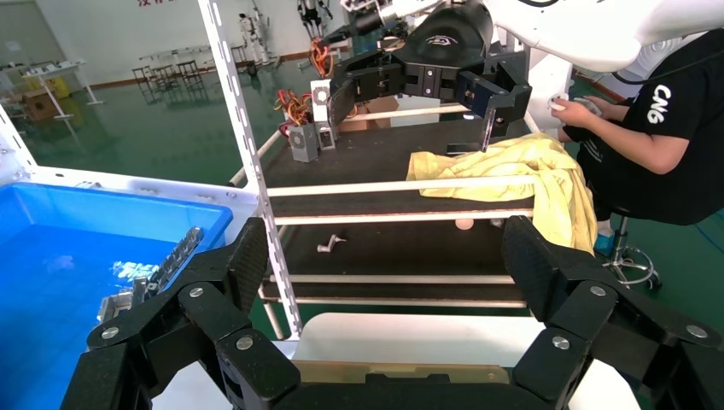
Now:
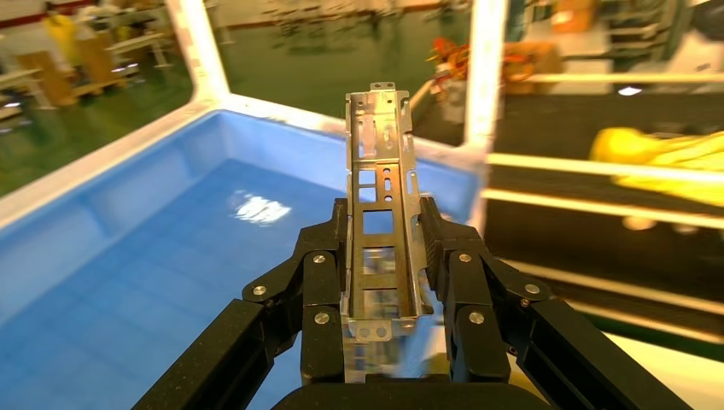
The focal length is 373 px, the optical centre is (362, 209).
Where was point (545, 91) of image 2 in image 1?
[383, 126]
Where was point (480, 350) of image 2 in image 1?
on the gripper
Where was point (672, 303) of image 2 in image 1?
[487, 283]
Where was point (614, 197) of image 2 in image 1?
[419, 207]
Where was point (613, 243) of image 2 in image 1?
[447, 243]
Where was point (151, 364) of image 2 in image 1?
out of view
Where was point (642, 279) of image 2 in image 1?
[467, 269]
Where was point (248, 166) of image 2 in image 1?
[51, 229]
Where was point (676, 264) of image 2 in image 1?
[491, 252]
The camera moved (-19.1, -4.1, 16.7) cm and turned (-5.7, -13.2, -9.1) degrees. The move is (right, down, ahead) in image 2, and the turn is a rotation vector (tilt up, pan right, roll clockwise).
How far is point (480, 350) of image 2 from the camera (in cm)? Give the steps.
Same point in image 1: it moves with the camera, so can't triangulate
Estimated depth: about 8.4 cm
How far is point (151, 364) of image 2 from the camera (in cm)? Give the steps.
Same point in image 1: out of view, so can't triangulate
Estimated depth: about 30.7 cm
